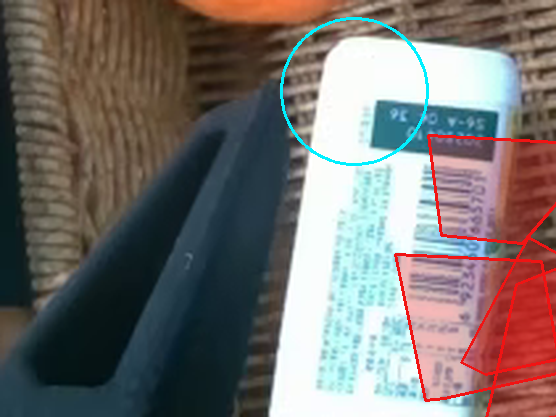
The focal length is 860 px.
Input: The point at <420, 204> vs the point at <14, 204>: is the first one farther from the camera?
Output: no
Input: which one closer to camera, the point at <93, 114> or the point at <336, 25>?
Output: the point at <93, 114>
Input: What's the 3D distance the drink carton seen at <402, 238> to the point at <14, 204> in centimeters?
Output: 12.7 cm
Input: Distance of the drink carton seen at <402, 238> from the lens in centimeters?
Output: 17.0 cm
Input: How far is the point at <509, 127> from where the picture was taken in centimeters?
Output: 16.5 cm
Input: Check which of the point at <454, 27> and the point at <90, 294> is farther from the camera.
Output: the point at <454, 27>
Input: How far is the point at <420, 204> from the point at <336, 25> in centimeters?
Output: 7.5 cm
